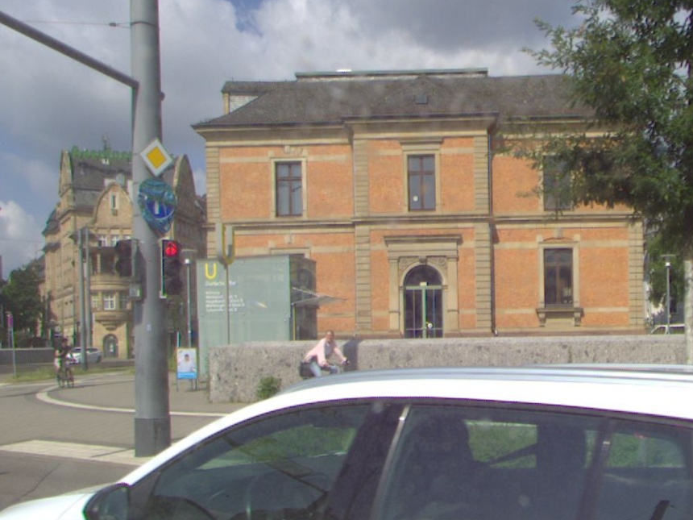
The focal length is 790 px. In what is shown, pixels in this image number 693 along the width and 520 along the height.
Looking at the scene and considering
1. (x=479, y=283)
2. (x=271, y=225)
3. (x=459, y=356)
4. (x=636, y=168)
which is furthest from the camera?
(x=271, y=225)

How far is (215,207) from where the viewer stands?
125 ft

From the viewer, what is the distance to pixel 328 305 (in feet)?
121

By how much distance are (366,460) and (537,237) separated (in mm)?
32955

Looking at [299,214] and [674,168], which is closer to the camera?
[674,168]

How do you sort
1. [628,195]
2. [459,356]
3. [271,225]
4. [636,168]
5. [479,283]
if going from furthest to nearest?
[271,225]
[479,283]
[459,356]
[628,195]
[636,168]

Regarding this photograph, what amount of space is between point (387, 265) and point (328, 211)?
151 inches

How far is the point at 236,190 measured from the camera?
38.1m

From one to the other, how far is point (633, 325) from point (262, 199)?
17.9 m

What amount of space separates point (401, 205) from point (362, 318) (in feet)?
17.0

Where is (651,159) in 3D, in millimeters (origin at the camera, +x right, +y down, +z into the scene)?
(2739, -884, 6940)

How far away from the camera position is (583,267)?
3516 cm

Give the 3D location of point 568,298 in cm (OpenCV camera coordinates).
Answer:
(1158, 187, 4019)

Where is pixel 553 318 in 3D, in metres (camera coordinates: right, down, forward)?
(9.43, 2.51, 35.22)

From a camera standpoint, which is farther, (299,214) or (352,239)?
(299,214)

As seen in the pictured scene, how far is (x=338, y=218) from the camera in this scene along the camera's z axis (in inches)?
1464

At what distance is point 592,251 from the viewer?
35149 millimetres

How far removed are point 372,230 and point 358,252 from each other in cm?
118

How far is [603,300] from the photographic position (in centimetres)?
3489

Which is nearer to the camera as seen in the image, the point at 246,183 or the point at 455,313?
the point at 455,313

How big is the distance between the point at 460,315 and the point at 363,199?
6.68m

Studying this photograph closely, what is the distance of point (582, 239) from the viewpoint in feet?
116

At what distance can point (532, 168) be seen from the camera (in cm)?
773
